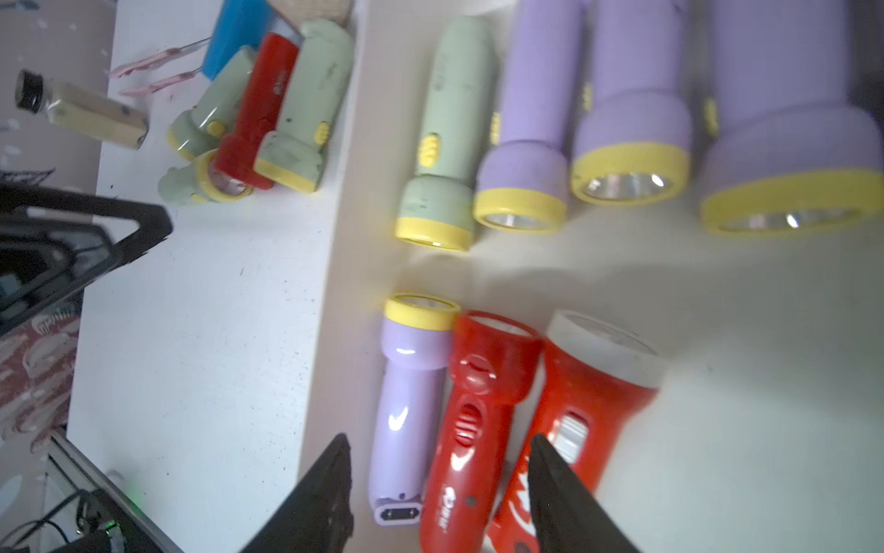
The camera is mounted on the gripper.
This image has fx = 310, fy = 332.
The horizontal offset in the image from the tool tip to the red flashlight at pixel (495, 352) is 1.0 in to the right.
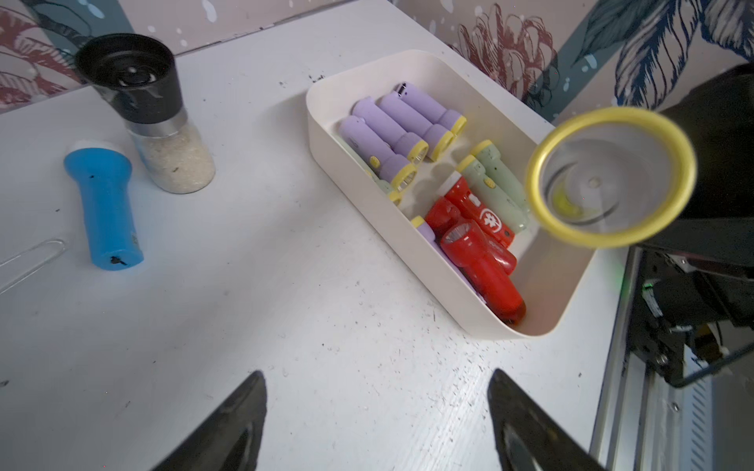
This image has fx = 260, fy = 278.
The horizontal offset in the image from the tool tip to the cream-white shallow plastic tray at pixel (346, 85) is 1.5 in to the left.
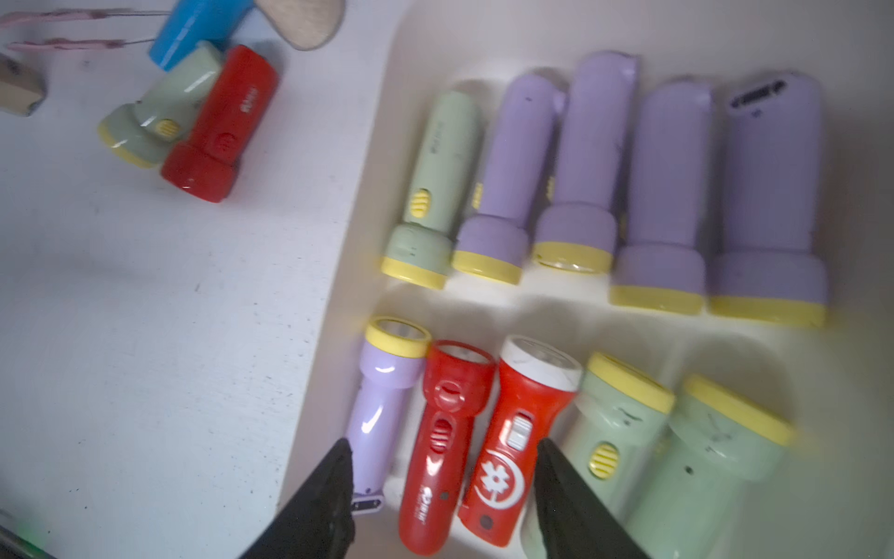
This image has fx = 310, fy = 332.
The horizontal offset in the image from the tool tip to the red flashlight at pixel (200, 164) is 7.8 in to the left.
